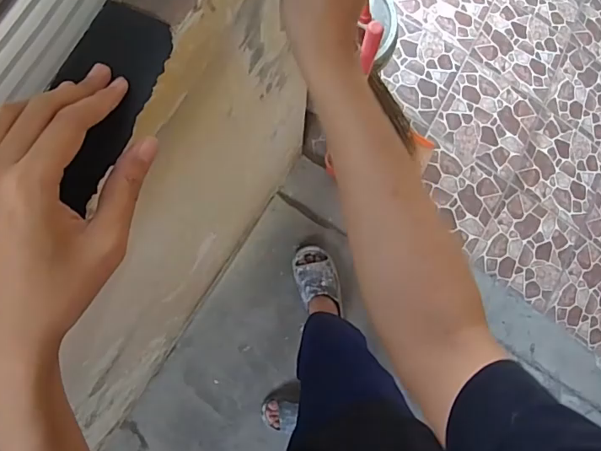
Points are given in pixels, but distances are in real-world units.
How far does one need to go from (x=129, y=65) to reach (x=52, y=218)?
110 millimetres

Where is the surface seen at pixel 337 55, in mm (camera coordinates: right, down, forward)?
(29, -122, 363)

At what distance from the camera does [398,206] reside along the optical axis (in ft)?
1.257

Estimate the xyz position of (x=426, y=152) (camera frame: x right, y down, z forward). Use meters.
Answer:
(0.381, -0.216, 1.522)

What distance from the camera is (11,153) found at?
0.745 feet

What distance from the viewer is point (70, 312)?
9.86 inches

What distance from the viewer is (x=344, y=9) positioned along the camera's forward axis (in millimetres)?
355

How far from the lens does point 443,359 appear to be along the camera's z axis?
0.374 m

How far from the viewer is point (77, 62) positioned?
0.288 metres

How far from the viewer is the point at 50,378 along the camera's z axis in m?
0.256

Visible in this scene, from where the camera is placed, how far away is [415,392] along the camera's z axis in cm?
39.0

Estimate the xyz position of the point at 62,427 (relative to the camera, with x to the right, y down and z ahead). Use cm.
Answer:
(-14.0, 12.4, 27.3)

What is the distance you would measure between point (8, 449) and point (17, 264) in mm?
128

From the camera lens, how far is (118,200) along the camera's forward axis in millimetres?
267
